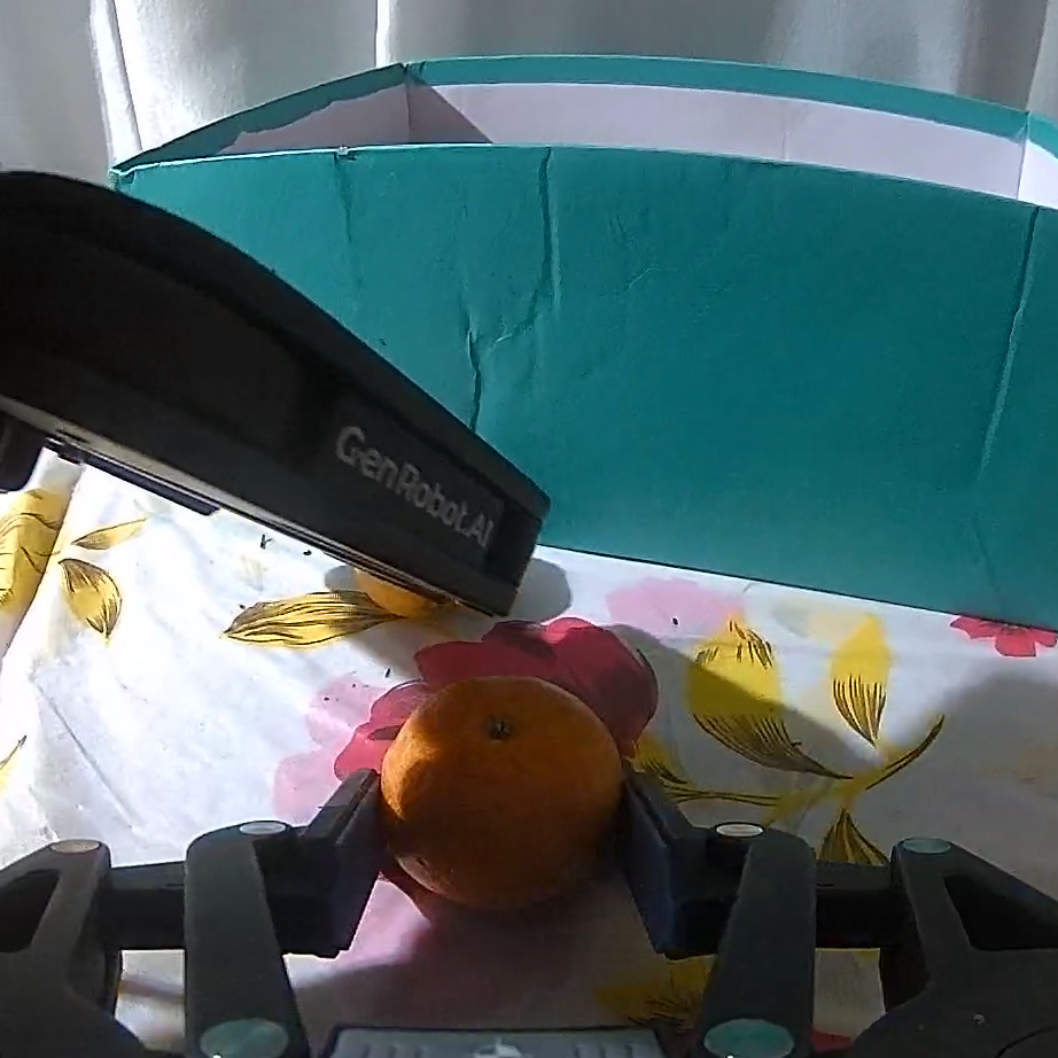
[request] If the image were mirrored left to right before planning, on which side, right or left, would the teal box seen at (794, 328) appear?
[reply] Left
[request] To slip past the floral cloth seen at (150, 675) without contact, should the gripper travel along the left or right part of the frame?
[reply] Right
